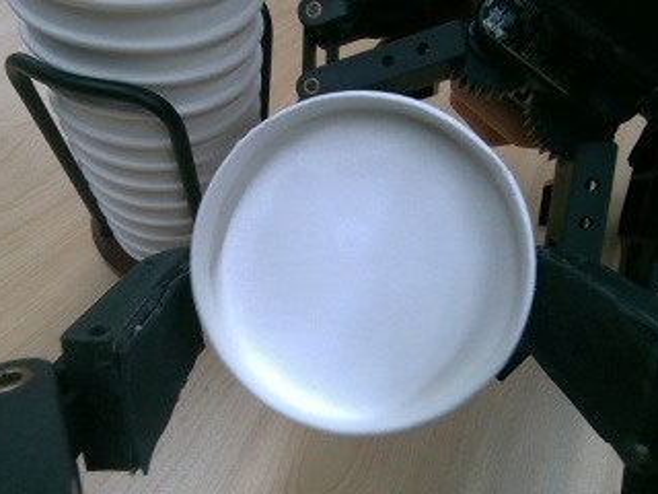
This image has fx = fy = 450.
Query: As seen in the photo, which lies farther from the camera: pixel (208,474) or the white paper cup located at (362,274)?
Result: Pixel (208,474).
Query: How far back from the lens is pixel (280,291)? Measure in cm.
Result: 8.2 cm.
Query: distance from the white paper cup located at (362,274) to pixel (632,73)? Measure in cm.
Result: 8.6 cm.
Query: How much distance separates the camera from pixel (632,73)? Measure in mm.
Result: 109 mm.
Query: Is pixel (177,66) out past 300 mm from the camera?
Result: No.
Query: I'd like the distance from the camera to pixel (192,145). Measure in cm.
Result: 17.4 cm.
